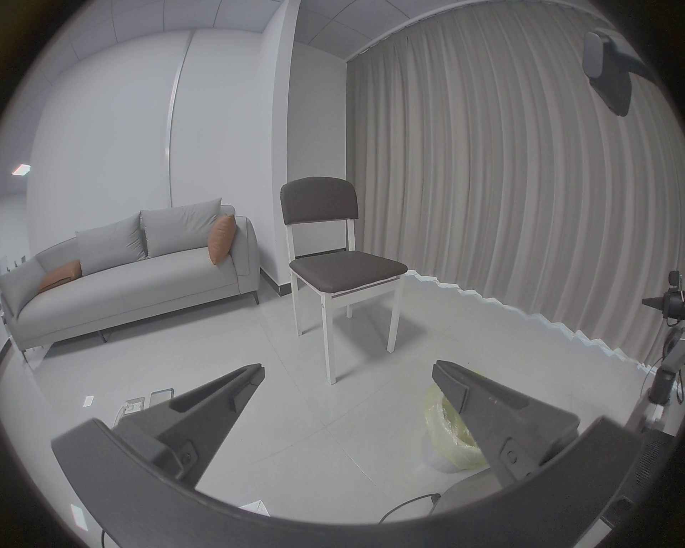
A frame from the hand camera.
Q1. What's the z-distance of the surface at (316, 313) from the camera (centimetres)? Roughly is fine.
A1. 120 centimetres

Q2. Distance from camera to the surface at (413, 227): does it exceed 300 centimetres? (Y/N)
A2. N

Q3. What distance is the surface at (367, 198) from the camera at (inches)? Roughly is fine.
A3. 83 inches

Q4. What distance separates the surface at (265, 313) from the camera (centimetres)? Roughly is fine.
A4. 117 centimetres

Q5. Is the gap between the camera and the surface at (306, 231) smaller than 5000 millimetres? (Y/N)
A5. Y

